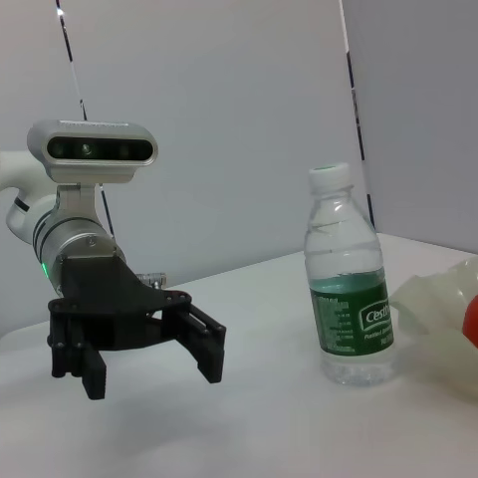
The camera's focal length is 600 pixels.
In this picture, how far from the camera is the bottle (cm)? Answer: 46.8
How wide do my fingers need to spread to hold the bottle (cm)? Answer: 5.8
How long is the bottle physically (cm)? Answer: 17.6
